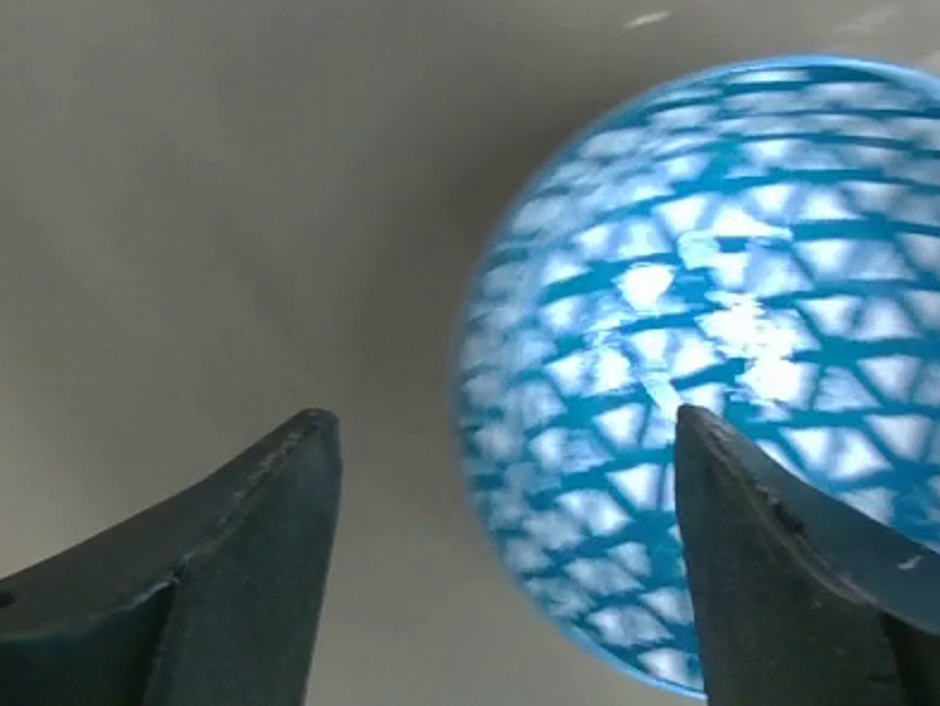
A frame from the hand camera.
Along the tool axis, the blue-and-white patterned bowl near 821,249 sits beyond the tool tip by 5.1 cm.
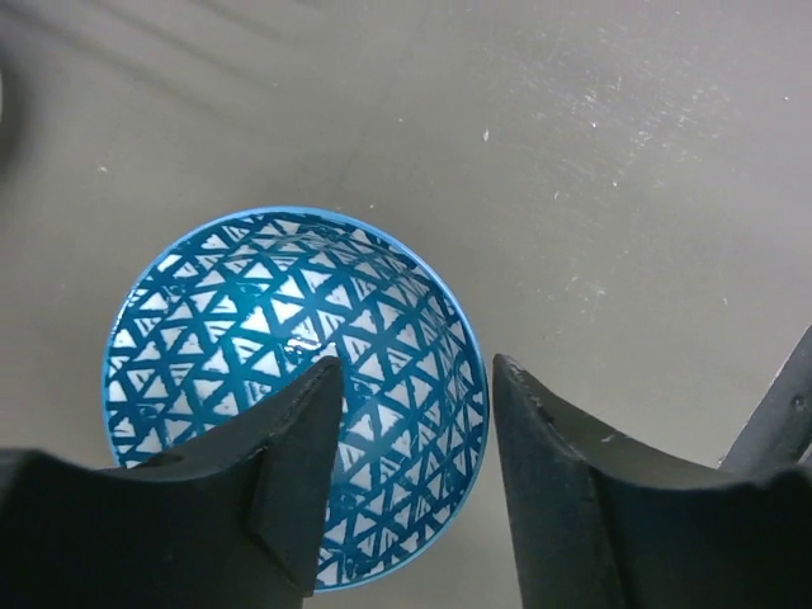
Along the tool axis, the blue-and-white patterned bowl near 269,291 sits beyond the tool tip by 3.4 cm.
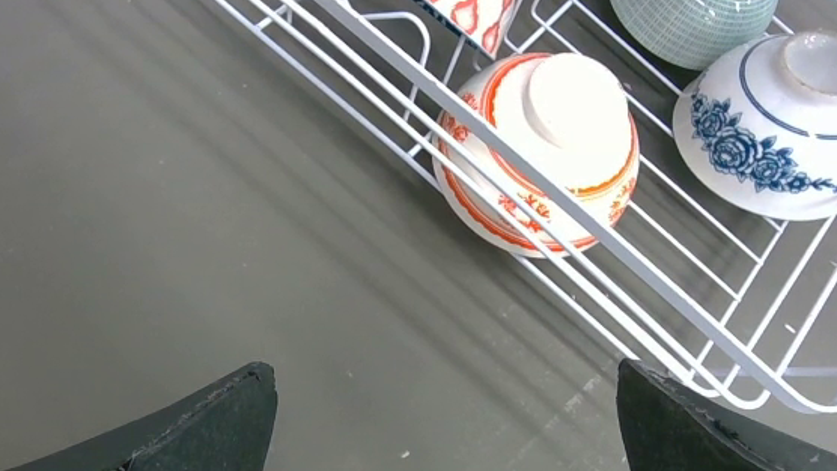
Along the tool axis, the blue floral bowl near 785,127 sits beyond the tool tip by 18.4 cm.
